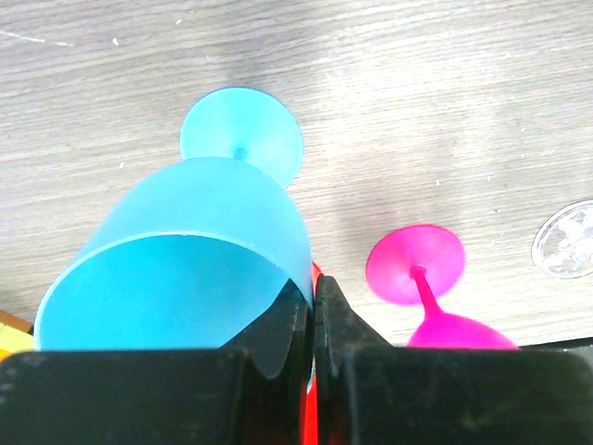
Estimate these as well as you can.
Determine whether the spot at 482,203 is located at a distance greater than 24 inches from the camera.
no
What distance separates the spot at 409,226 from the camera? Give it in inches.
11.6 inches
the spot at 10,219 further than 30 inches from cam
no
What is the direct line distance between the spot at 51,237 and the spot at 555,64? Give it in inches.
13.4 inches
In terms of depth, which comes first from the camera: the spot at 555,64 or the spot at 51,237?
the spot at 555,64
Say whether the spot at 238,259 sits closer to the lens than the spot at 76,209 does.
yes
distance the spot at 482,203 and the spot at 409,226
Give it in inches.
2.1 inches
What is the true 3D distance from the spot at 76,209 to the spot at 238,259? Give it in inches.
6.4 inches
